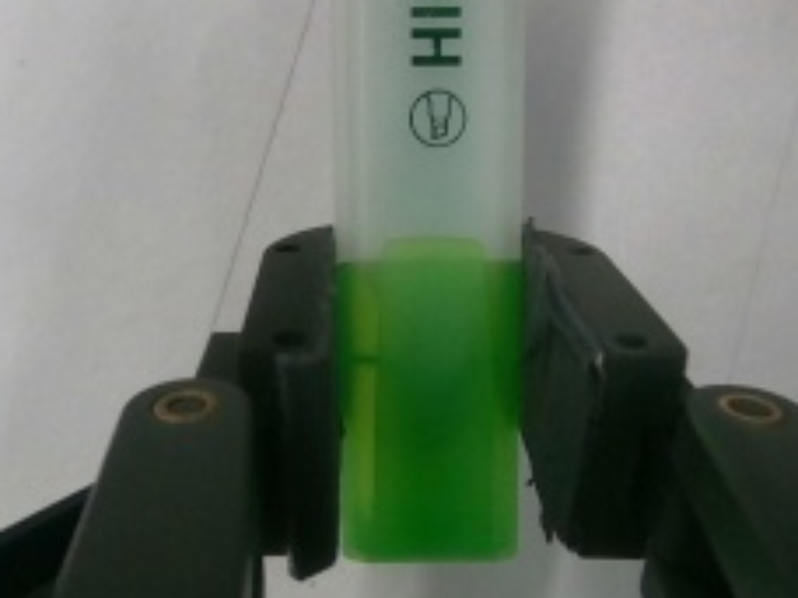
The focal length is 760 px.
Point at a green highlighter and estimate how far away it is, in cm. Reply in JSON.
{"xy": [428, 110], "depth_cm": 8.6}
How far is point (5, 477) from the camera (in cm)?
15.2
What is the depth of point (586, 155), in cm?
13.7
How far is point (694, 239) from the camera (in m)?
0.131
